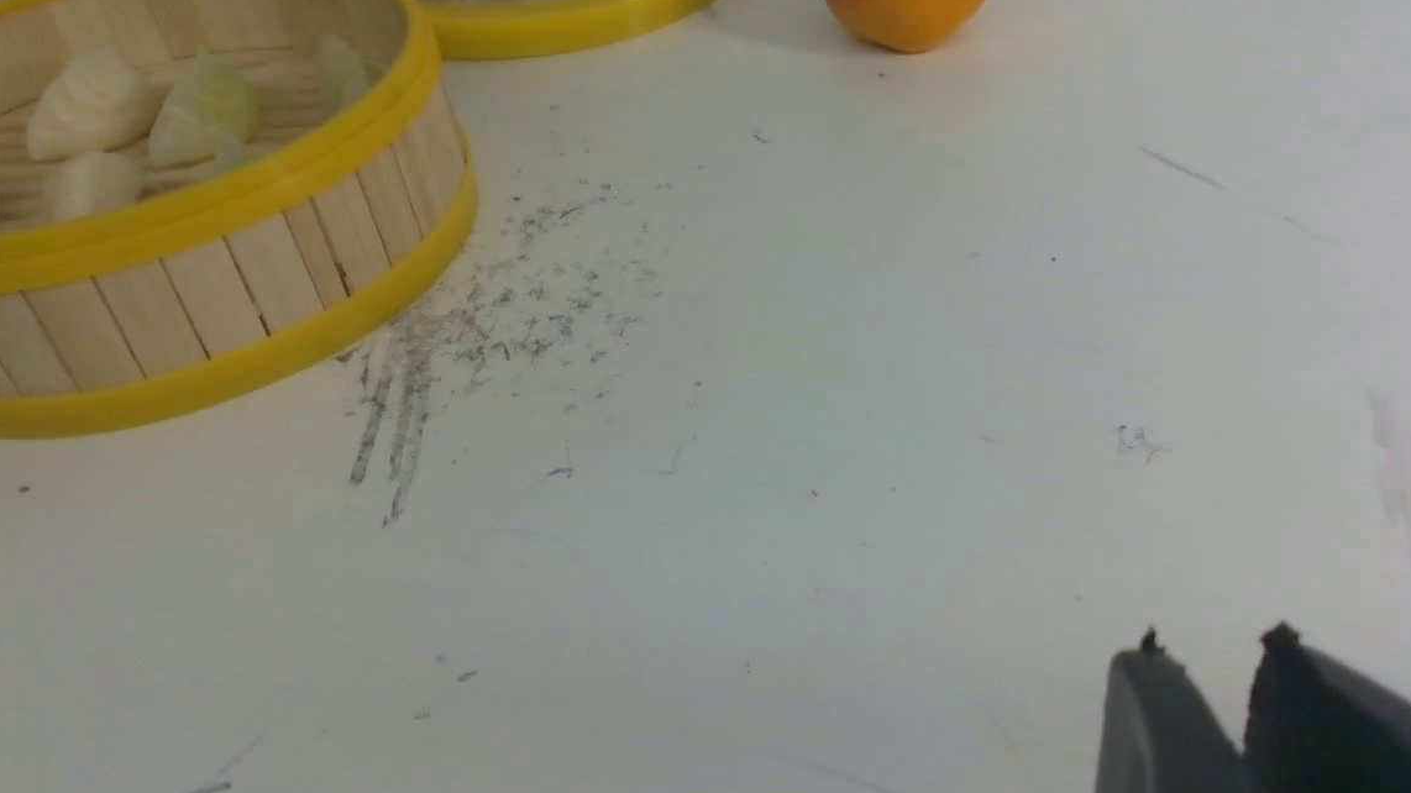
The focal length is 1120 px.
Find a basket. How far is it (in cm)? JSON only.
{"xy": [204, 304], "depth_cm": 33.2}
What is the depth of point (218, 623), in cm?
28.7
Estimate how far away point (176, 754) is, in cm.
25.9
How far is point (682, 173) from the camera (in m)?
0.438
